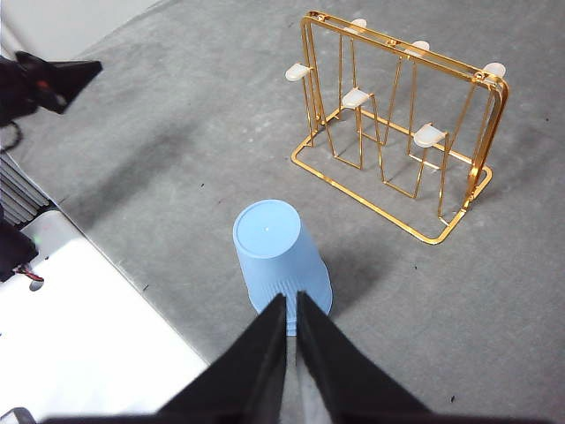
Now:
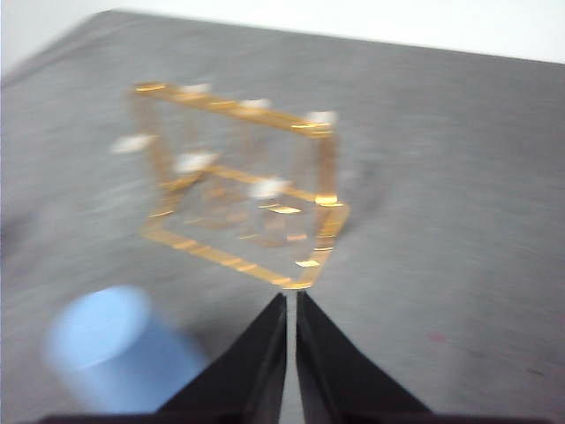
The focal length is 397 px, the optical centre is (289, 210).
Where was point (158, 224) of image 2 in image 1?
[303, 154]
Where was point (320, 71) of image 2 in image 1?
[493, 19]
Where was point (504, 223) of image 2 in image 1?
out of view
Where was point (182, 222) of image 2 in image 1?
[325, 156]
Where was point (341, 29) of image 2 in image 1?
out of view
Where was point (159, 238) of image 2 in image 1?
[303, 167]
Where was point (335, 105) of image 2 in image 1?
[501, 58]
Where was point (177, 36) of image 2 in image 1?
out of view
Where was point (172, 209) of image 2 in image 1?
[319, 142]
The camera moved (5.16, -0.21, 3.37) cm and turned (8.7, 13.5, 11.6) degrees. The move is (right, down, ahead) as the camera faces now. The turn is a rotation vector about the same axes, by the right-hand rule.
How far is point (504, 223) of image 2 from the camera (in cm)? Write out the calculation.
In image 1: out of view, so can't triangulate
Estimated depth ~ 46.8 cm
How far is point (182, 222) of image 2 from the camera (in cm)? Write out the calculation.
In image 1: (325, 156)
Lens distortion: small
With the camera's turn undone = (325, 156) rotated by (-8.7, -13.5, -11.6) degrees = (226, 220)
Disparity in x = 226 - 182 = 44 px
Pixels from centre = 226 - 289 = -63 px
Depth = (focal length * move right - pixels from centre * move ahead) / disparity = (397 * 5.16 - (-63) * 3.37) / 44 = (2048.52 - (-212.31)) / 44 = 2260.83 / 44 = 51.4 cm
